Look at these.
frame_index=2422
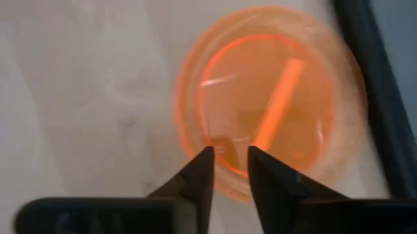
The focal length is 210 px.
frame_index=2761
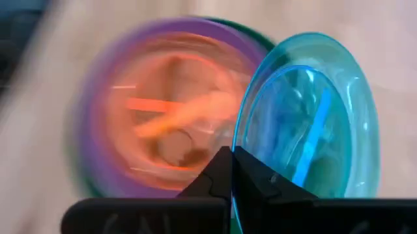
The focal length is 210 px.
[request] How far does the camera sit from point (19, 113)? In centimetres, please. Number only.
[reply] 24
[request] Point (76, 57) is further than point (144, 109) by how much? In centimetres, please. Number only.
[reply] 5
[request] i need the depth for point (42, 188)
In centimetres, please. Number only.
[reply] 22
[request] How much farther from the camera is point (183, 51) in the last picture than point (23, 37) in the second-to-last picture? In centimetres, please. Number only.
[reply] 8
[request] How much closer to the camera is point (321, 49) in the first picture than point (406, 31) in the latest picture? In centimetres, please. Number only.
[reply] 15
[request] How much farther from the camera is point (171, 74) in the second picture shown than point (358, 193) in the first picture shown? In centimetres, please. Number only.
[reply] 5
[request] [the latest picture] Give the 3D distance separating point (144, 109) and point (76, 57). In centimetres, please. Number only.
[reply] 14
